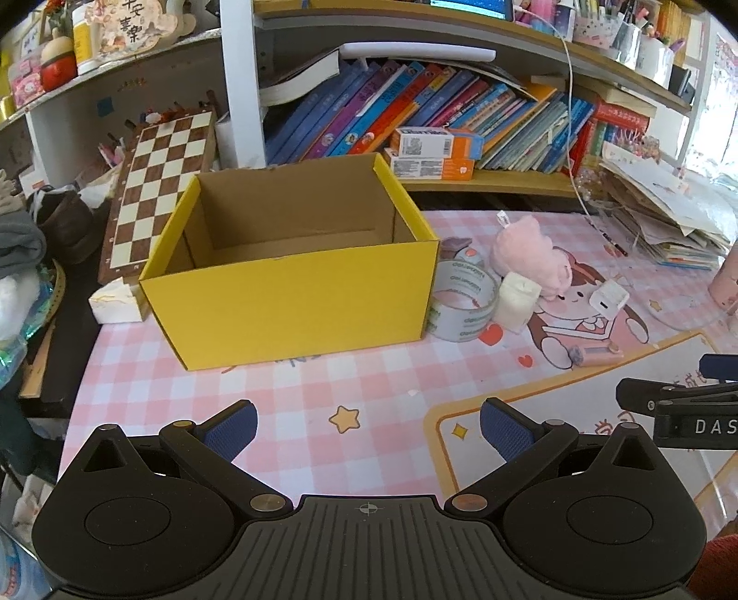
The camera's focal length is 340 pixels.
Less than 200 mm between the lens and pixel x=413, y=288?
No

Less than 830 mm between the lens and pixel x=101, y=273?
Yes

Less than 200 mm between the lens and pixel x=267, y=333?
No

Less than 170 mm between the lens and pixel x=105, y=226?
No

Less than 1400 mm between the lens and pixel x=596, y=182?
Yes

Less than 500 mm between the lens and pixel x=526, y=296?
Yes

